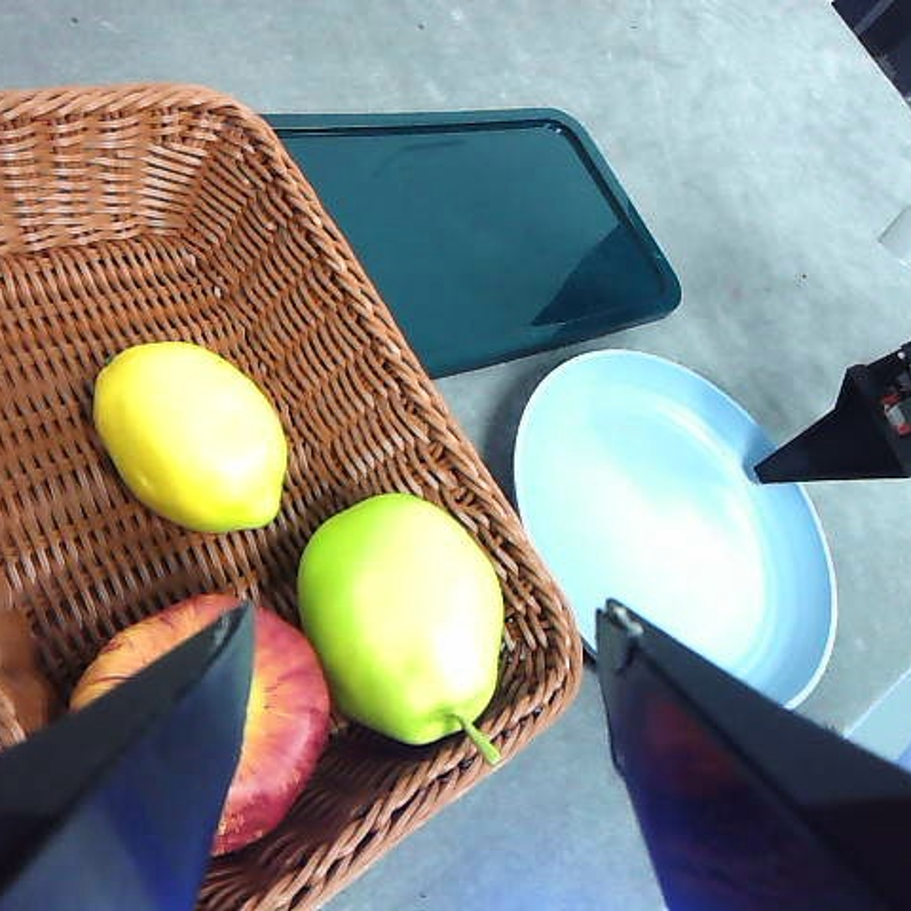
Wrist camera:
(1) How much do the fingers need to go left or right to get in line with the basket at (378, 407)?
Solution: 20 mm left.
(2) How far ahead of the fingertips, in the direction they point, is the basket?
Solution: 223 mm.
